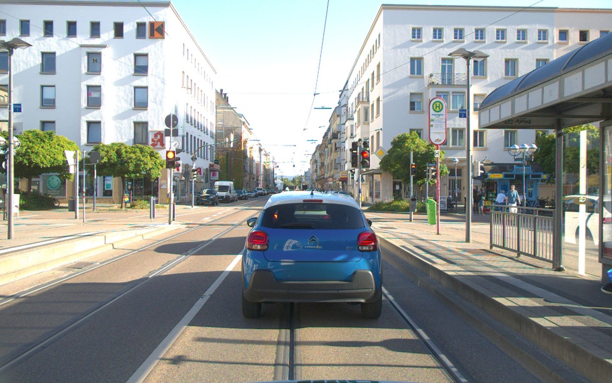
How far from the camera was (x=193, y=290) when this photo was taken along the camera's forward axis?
25.5ft

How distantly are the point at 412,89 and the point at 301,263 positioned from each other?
44.9m

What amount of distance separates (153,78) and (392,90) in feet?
73.4

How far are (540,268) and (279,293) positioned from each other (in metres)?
4.74

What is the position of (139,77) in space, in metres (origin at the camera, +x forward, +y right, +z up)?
(47.70, -15.93, 9.77)

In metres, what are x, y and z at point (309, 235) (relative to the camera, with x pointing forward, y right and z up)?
(5.87, -0.02, -0.51)

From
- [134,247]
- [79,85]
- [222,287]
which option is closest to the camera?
[222,287]

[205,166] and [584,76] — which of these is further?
[205,166]

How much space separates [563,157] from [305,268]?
16.8ft

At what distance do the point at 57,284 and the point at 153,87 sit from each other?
42.1 m

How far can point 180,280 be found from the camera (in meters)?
8.74

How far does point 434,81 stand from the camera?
47.9 metres

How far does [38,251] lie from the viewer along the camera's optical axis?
9.80m

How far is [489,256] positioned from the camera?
31.9 ft

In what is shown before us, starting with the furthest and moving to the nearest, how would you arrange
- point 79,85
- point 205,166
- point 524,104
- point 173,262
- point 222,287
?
point 205,166 → point 79,85 → point 173,262 → point 222,287 → point 524,104

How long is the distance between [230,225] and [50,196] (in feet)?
89.9

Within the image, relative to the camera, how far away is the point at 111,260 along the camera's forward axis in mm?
11204

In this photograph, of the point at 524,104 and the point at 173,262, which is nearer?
the point at 524,104

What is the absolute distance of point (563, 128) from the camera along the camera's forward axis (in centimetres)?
841

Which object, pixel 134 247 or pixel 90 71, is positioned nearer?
pixel 134 247

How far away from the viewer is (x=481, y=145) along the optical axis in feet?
162

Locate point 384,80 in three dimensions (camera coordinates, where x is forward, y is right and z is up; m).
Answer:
(48.42, 6.92, 9.69)

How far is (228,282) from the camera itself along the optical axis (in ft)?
27.7
